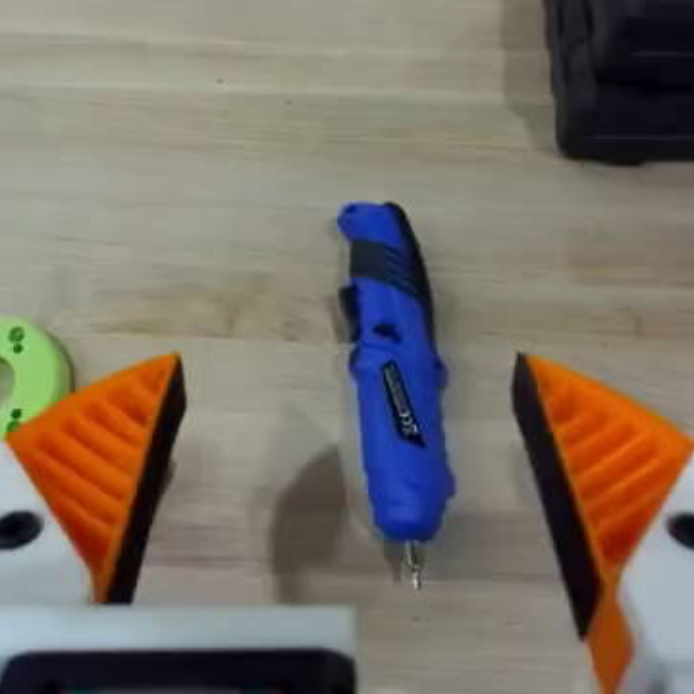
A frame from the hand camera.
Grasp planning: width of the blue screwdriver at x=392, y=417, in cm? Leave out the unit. 5.0
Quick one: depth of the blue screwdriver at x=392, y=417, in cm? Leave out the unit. 38.3
